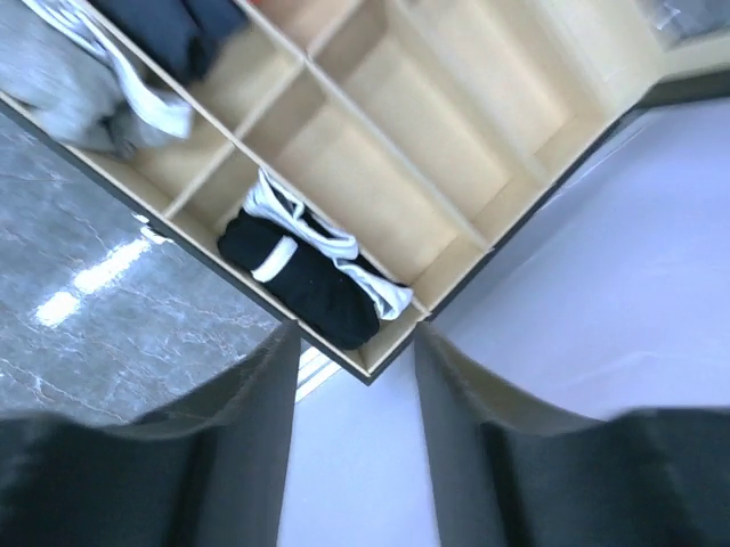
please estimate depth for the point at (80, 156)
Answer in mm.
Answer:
228
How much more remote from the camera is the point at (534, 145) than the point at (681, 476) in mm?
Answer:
294
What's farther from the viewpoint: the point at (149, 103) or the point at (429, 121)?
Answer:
point at (429, 121)
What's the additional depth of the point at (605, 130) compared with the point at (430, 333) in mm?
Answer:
154
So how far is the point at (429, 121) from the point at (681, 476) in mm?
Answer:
299
